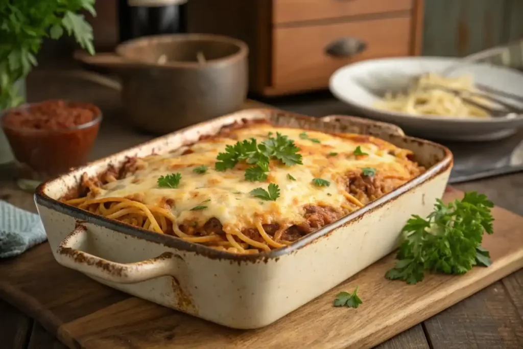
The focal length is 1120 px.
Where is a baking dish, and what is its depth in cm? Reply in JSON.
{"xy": [236, 273], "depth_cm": 76.2}
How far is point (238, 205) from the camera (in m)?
0.82
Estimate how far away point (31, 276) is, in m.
0.90
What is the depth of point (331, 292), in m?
0.86
